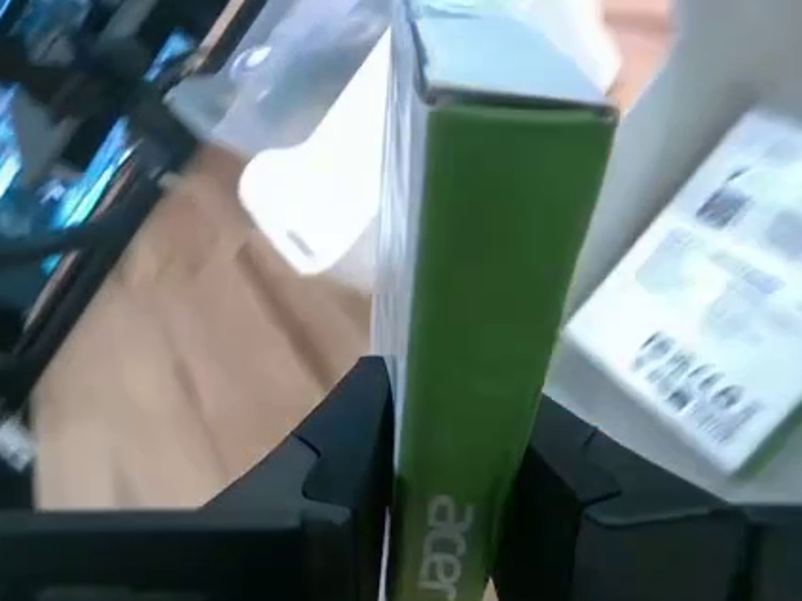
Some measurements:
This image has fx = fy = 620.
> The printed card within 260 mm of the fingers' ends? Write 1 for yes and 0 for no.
1
